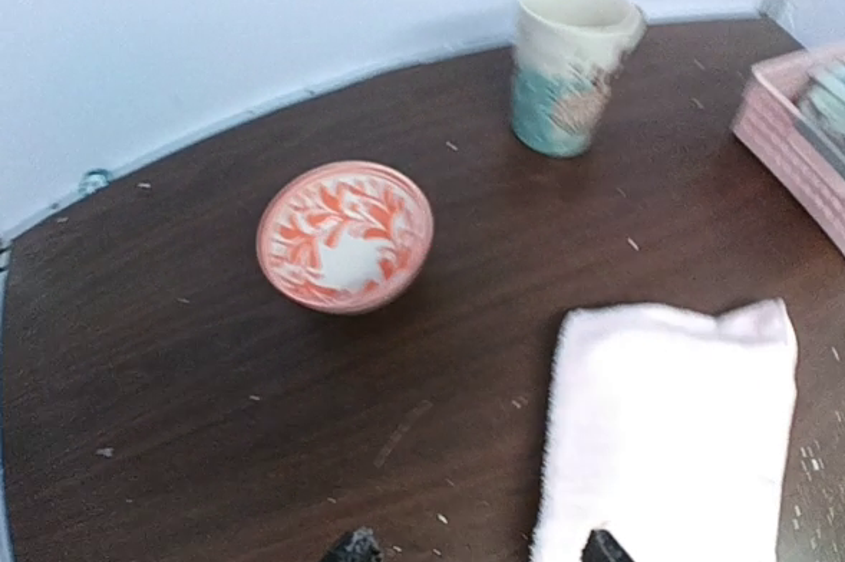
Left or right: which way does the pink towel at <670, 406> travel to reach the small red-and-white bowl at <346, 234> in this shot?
Left
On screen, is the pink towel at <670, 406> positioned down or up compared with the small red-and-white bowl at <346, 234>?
Down
